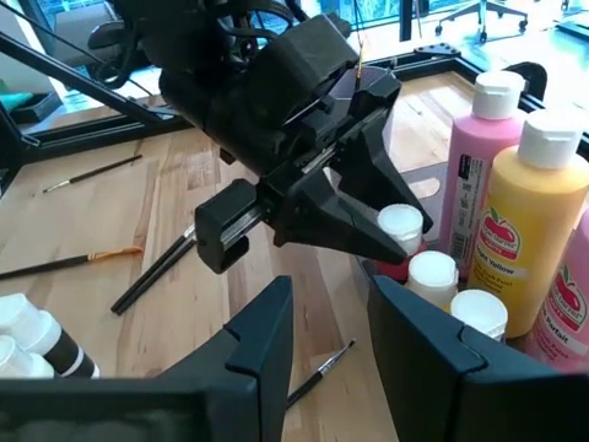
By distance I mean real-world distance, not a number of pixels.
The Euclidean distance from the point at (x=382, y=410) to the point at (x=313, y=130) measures 7 in.
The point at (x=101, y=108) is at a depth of 29 in.
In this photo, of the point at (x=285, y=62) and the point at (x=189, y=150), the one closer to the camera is the point at (x=285, y=62).
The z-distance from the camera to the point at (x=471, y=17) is 130 in.
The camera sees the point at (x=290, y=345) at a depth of 4 in.
